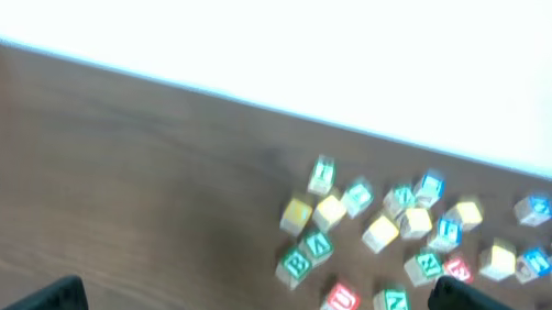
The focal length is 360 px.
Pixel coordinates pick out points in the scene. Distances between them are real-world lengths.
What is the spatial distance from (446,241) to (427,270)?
0.193ft

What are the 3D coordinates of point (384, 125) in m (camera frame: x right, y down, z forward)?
(0.178, -0.047, 0.604)

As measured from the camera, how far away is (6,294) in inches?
14.31

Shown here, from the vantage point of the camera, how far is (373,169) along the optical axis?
566 mm

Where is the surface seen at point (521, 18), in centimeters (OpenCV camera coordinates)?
(28.8, -16.0, 44.1)

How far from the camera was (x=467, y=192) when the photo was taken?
0.573 meters

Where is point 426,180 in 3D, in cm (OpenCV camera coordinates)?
(21.8, 3.8, 53.3)

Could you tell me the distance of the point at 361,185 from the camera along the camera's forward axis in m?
0.505

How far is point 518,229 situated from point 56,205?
65.4 centimetres

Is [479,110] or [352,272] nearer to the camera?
[352,272]

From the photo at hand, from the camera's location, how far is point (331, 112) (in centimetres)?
60.3

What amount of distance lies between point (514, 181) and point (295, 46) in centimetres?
42.5

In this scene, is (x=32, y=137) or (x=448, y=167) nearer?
(x=32, y=137)

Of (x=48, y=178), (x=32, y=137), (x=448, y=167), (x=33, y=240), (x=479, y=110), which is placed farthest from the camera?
(x=448, y=167)

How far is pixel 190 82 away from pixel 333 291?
0.403m

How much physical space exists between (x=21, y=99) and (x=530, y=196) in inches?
31.04

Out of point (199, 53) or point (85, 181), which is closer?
point (85, 181)

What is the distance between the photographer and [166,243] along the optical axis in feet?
1.421

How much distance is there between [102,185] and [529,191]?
65.9cm

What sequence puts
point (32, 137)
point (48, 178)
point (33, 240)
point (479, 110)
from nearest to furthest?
point (33, 240) → point (48, 178) → point (32, 137) → point (479, 110)

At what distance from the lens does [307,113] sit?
2.012 ft

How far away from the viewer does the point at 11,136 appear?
0.483m

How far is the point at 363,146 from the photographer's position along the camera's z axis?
592 millimetres
